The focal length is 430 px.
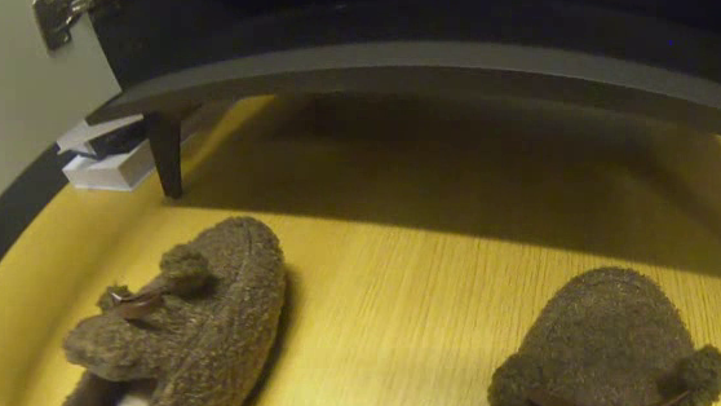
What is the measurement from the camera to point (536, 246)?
22.4 cm

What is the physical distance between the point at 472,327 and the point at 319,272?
96 millimetres

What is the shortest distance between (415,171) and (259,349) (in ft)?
0.604

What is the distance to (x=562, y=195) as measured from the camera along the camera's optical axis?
0.256 m

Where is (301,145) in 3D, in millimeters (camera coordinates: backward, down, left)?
(-361, -59, 52)

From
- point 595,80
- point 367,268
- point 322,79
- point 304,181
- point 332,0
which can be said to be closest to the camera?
point 595,80

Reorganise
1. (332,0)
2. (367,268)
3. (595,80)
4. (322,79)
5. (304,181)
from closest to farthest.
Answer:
(595,80) → (322,79) → (367,268) → (304,181) → (332,0)

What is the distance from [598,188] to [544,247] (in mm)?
83

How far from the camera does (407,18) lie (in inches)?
10.05

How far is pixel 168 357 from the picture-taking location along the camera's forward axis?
142mm

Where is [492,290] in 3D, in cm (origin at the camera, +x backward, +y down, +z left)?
(-20.4, 5.1, -7.0)

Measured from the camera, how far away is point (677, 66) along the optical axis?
153 millimetres

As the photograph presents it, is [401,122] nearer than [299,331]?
No

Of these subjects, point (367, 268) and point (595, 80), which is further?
point (367, 268)

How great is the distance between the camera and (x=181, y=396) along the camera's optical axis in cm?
13.5

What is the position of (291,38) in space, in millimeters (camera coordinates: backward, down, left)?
(-265, -133, 52)

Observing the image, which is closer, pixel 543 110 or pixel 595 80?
pixel 595 80

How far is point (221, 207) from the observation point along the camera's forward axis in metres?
0.309

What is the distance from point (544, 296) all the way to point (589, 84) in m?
0.125

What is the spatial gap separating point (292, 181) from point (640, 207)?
253 mm

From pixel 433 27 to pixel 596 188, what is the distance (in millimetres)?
166

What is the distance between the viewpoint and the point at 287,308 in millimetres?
220

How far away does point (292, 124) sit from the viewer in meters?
0.400
